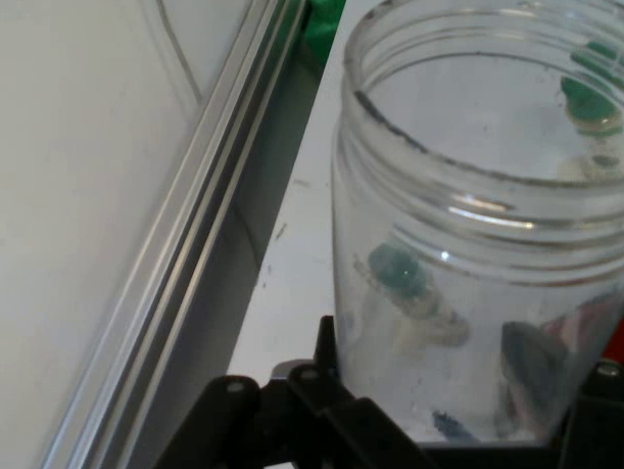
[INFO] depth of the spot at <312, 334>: 47.2 cm.
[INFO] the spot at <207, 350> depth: 76.1 cm.
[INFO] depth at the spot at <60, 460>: 53.1 cm.
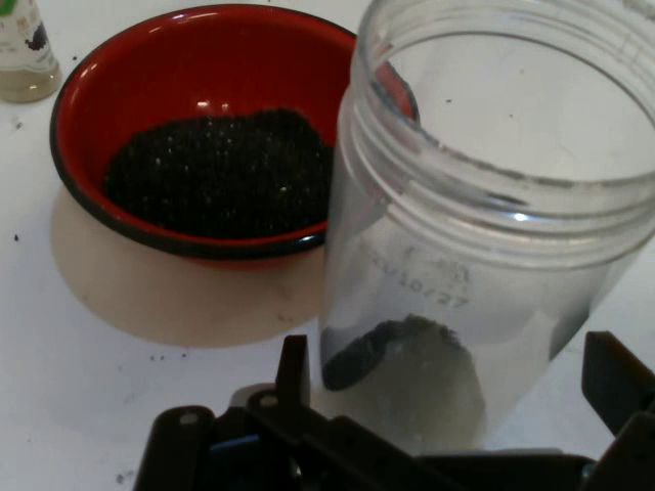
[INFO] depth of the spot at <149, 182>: 25.8 cm.
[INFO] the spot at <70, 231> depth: 29.9 cm.
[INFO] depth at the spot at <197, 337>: 26.8 cm.
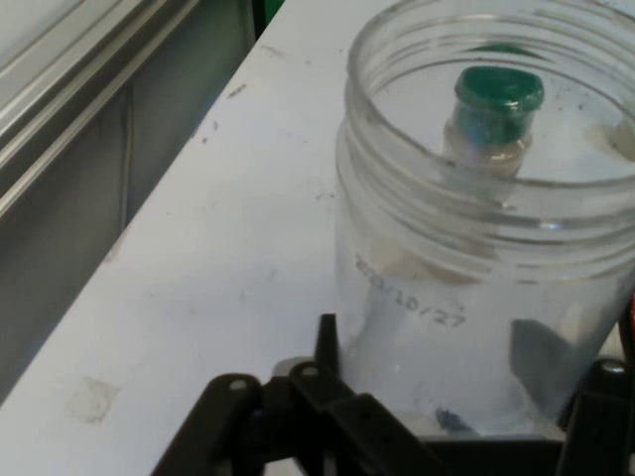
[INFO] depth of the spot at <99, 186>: 64.5 cm.
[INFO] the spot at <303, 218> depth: 33.4 cm.
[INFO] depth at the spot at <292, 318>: 28.9 cm.
